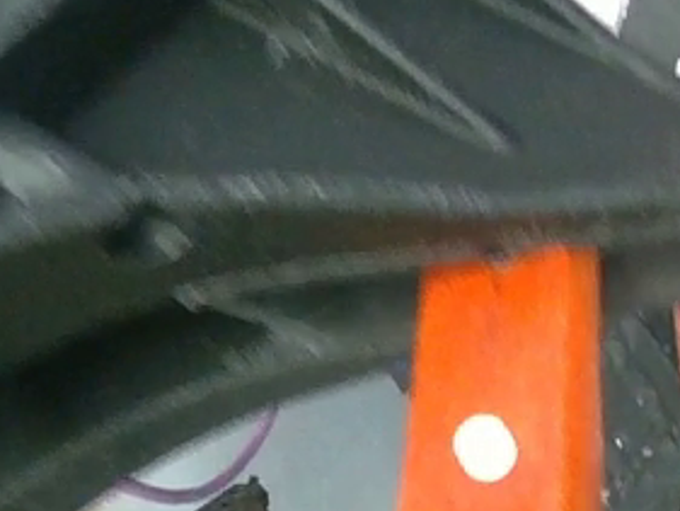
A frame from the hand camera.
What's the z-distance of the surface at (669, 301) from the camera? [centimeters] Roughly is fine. Approx. 15 cm.
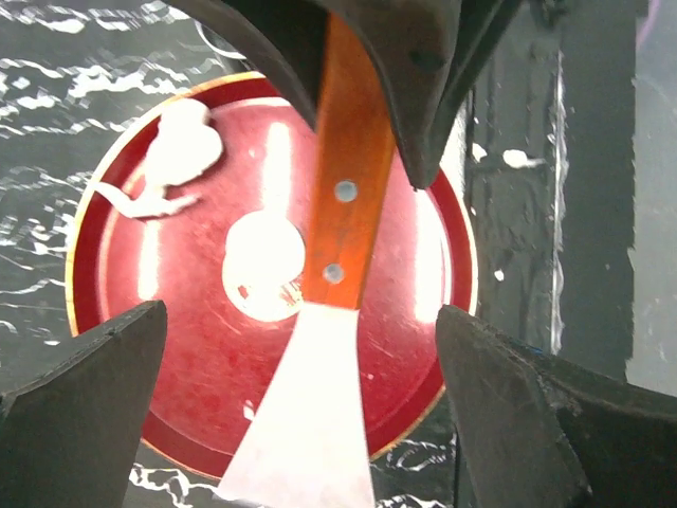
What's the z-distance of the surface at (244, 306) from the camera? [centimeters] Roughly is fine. Approx. 35 cm.
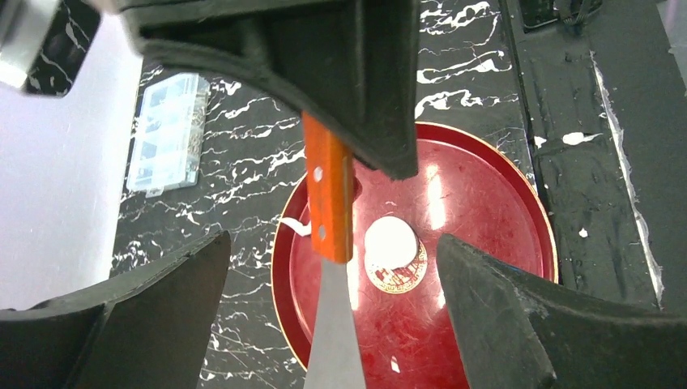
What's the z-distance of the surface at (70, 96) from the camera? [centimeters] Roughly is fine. Approx. 65 cm.
